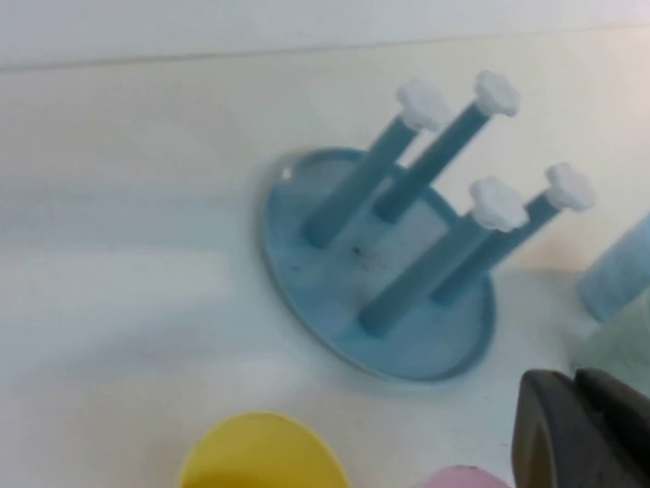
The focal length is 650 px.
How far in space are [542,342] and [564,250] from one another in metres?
0.121

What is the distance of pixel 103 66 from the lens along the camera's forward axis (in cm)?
48.6

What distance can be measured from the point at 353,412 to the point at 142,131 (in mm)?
252

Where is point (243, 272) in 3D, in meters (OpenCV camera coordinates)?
(-0.057, 0.020, 0.451)

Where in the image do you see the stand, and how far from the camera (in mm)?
(330,301), 465 mm

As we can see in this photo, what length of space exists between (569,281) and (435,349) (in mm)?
186

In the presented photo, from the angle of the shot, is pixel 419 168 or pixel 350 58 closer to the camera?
pixel 419 168

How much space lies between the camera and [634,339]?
47.9cm

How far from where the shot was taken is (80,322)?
382mm

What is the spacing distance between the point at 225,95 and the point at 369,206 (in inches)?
5.93

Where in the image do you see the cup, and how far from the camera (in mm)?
(632, 337), 481 mm

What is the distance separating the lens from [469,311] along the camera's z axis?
0.518 metres

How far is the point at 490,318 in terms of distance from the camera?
51.8 centimetres

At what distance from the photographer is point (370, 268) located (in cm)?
49.9

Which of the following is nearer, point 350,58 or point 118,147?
point 118,147

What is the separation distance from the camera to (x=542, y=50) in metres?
0.840

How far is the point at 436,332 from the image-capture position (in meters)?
0.491

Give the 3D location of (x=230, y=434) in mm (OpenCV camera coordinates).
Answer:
(-44, 88, 300)

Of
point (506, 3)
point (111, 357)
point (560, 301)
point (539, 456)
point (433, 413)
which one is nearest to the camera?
point (539, 456)
